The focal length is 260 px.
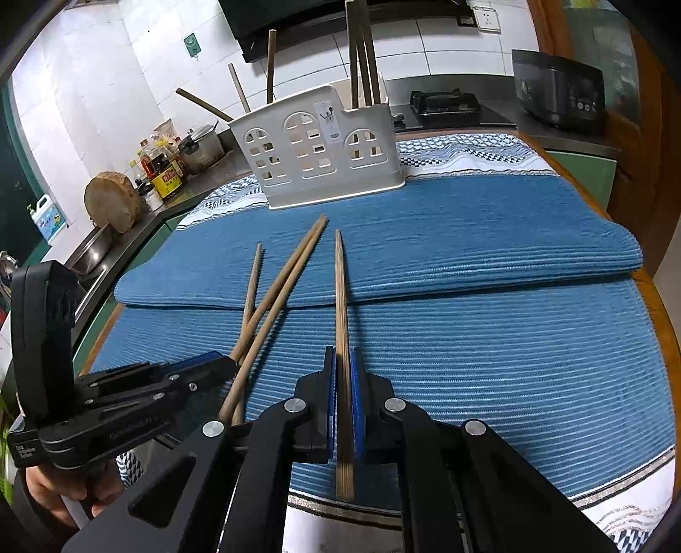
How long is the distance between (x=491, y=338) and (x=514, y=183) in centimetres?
21.0

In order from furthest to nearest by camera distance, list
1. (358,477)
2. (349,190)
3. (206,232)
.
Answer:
(206,232) → (349,190) → (358,477)

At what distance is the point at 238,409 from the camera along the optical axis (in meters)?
0.163

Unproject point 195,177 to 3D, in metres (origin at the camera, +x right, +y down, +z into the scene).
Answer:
(-0.636, -0.499, 0.958)

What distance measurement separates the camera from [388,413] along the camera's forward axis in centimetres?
7.6

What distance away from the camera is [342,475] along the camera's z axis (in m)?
0.089

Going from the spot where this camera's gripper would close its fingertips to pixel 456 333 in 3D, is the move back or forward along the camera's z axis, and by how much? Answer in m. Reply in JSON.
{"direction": "forward", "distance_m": 0.031}

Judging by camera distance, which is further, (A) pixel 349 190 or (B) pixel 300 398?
(A) pixel 349 190

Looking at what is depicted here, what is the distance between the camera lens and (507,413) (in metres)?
0.115

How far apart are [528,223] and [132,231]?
3.866ft

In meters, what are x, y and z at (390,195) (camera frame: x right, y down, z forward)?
(0.060, -0.109, 0.286)

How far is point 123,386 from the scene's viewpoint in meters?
0.132

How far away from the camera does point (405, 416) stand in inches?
2.90

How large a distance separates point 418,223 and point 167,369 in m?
0.247

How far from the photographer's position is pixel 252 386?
0.178 meters

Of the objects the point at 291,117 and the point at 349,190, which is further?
the point at 349,190

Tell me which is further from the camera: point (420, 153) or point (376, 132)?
point (420, 153)

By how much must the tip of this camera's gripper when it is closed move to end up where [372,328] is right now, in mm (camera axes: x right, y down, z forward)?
(22, -9, 54)

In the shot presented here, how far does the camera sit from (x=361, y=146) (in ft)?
0.853

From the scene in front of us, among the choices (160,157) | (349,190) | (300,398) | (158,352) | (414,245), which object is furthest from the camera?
(160,157)

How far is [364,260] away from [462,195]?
14.0 cm

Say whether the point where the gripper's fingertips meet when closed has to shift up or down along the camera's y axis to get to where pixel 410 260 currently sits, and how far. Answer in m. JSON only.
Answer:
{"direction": "up", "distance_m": 0.060}

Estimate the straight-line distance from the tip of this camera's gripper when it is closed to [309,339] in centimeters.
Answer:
6.8

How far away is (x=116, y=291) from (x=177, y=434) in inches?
12.43

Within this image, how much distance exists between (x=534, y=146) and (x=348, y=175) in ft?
1.201

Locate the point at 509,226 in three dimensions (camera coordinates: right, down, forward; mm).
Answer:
(153, -57, 196)

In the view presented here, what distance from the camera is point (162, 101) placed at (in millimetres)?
868
